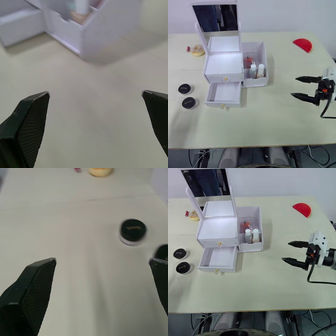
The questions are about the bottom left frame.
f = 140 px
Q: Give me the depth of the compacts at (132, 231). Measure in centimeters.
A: 26.2 centimetres
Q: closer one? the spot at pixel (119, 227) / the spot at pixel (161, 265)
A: The spot at pixel (161, 265)
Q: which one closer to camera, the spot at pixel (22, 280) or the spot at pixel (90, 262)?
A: The spot at pixel (22, 280)
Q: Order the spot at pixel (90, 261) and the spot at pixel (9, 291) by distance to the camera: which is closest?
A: The spot at pixel (9, 291)
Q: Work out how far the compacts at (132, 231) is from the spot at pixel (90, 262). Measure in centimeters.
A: 10.2 centimetres
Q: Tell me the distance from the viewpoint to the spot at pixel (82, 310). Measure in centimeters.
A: 20.7 centimetres
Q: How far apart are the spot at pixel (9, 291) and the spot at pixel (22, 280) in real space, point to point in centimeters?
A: 0.7 centimetres
